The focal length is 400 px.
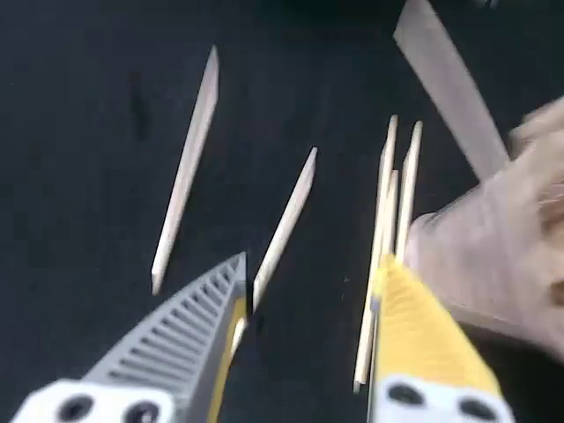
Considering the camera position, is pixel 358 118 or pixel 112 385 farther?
pixel 358 118

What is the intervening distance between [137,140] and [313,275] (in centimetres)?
18.5

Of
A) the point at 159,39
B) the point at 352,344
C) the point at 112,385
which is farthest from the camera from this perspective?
the point at 159,39

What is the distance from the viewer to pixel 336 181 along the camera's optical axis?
314 millimetres

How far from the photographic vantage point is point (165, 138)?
0.34m

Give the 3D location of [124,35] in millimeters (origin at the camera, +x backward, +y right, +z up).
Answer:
(-372, -137, 158)

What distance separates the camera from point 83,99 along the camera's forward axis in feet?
1.17

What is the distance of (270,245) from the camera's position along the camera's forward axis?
304mm

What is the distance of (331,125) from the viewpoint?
1.075ft

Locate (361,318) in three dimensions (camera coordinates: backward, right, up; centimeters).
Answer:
(-28.5, 6.3, -7.9)

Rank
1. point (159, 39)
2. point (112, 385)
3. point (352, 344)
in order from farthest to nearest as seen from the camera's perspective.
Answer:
1. point (159, 39)
2. point (352, 344)
3. point (112, 385)

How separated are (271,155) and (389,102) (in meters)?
0.11

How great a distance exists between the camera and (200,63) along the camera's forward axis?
1.170 ft

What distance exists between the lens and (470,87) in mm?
326

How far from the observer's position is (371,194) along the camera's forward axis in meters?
0.31

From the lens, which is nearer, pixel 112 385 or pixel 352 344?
pixel 112 385

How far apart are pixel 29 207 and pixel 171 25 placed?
8.01 inches

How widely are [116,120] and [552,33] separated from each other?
14.82 inches

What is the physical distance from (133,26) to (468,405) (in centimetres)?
39.9

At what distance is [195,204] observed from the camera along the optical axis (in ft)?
1.05

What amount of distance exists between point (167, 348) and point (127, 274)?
238 millimetres

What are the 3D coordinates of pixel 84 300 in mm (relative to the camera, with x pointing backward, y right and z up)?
(-307, -144, -71)

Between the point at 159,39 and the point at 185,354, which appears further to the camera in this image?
the point at 159,39
